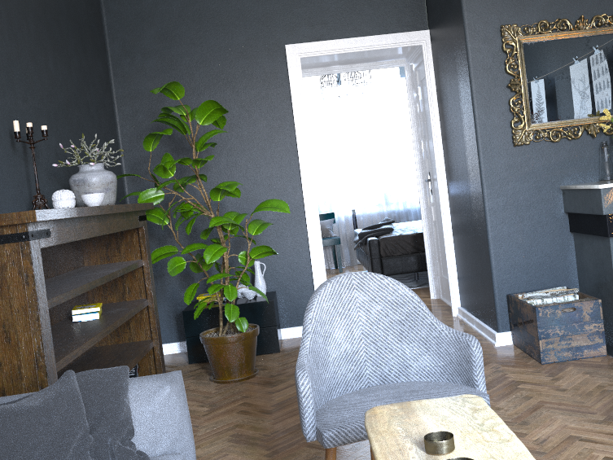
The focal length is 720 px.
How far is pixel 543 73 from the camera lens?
4498 millimetres

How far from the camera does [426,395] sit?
2367 millimetres

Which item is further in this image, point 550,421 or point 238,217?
point 238,217

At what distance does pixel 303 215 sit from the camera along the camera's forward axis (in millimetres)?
5690

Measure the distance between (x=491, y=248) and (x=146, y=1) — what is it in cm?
323

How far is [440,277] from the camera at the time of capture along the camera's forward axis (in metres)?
6.58

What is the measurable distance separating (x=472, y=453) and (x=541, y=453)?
1484 mm

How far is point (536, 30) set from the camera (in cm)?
450

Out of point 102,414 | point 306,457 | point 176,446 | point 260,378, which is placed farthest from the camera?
point 260,378

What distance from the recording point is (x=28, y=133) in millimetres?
3411

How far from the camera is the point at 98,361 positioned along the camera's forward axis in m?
3.86

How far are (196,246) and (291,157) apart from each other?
136 centimetres

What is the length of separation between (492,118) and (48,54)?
2.70 meters

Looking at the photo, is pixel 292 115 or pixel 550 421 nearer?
pixel 550 421

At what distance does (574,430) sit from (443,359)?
880 mm

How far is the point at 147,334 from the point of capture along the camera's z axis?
432 cm

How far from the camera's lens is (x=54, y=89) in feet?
14.0

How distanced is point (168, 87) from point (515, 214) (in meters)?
2.33

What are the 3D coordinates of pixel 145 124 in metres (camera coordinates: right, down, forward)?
(-1.24, -0.81, 5.64)

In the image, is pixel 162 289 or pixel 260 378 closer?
pixel 260 378

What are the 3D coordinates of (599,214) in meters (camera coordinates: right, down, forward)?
(1.67, -0.09, 4.02)

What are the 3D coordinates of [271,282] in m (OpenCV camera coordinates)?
(-0.27, 0.42, 5.72)

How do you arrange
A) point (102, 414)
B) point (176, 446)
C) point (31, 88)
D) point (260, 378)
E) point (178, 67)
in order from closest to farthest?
point (102, 414), point (176, 446), point (31, 88), point (260, 378), point (178, 67)
